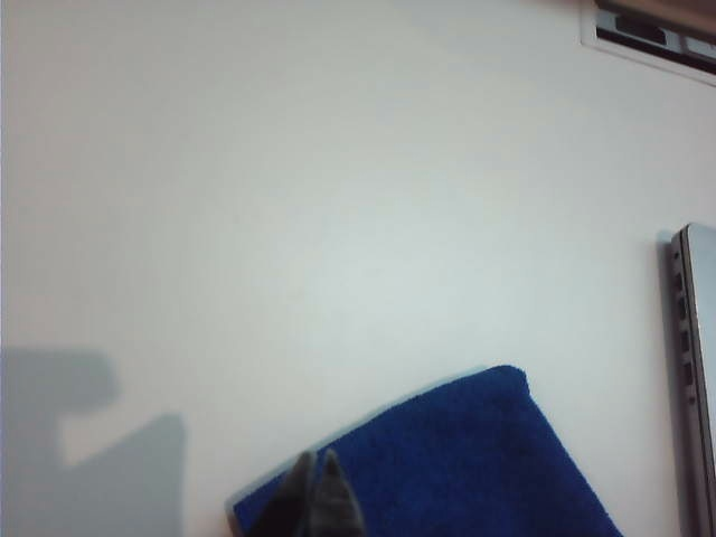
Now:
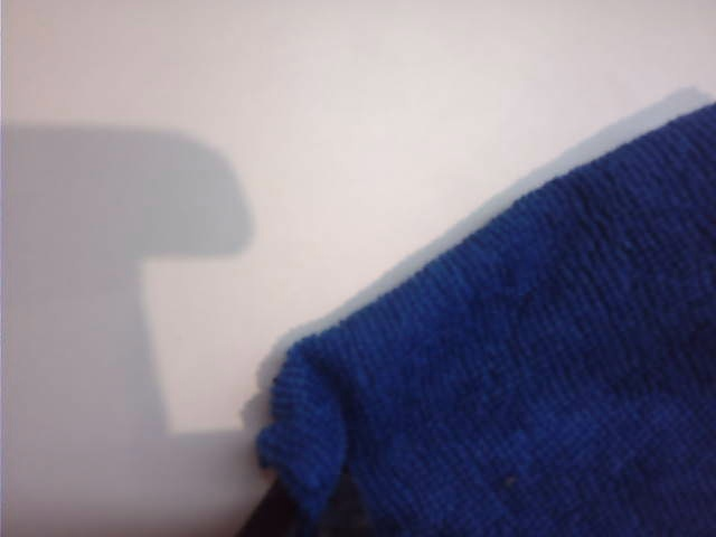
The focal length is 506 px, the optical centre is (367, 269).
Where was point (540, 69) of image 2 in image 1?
[403, 356]
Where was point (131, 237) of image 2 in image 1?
[223, 413]
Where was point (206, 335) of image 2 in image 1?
[247, 460]
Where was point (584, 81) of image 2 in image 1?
[421, 362]
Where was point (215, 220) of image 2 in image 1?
[258, 409]
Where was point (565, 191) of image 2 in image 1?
[405, 409]
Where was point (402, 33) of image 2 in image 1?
[346, 336]
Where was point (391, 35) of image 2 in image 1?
[341, 337]
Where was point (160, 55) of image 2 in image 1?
[247, 339]
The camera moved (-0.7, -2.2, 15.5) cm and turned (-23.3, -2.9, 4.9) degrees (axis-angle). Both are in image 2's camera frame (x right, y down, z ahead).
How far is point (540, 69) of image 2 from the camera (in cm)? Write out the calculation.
Match in image 1: (403, 356)
Lens distortion: small
Without the rotation = (403, 356) rotated by (23.3, 2.9, -4.9) degrees = (428, 143)
Shift in x = 428 − 540 = -112 px
Pixels from centre = 428 − 367 = 61 px
Depth = (focal length × move right − pixels from centre × move ahead) / shift = (506 × (-0.7) − 61 × 15.5) / (-112) = (-354.2 − 945.5) / (-112) = -1299.7 / (-112) = 11.6 cm
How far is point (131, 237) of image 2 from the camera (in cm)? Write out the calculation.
Match in image 1: (223, 413)
Lens distortion: small
Without the rotation = (223, 413) rotated by (23.3, 2.9, -4.9) degrees = (259, 213)
Shift in x = 259 − 131 = 128 px
Pixels from centre = 259 − 367 = -108 px
Depth = (focal length × move right − pixels from centre × move ahead) / shift = (506 × (-0.7) − (-108) × 15.5) / 128 = (-354.2 − (-1674)) / 128 = 1319.8 / 128 = 10.3 cm
